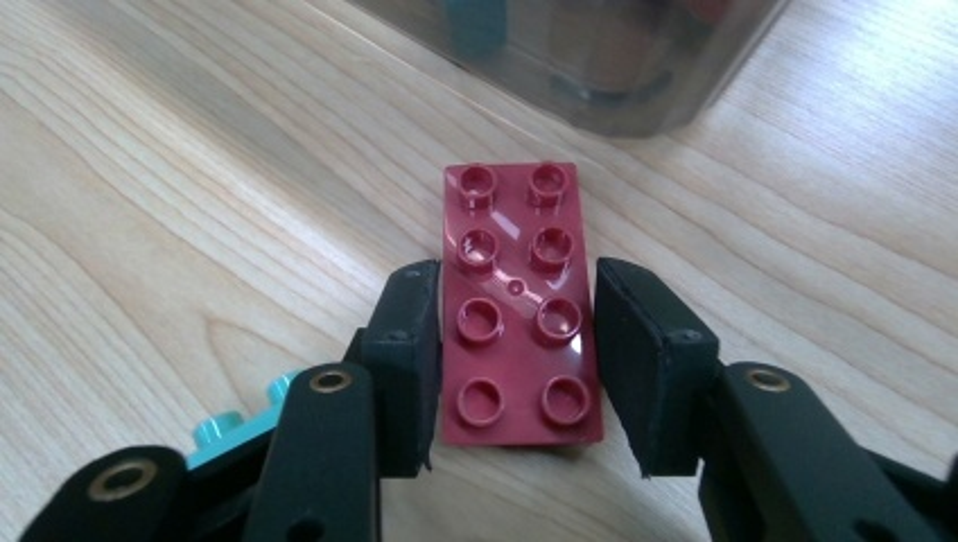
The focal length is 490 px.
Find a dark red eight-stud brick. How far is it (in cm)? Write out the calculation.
Position in the image: (509, 260)
Endpoints: (523, 163), (523, 443)
Span in pixels = 443 - 163 = 280 px
Actual span ≈ 5.6 cm
Distance from the camera = focal length * actual span / span in pixels = 490 * 5.6 / 280 = 9.8 cm
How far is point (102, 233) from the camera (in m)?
0.125
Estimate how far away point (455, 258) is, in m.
0.096
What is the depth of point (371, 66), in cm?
14.2
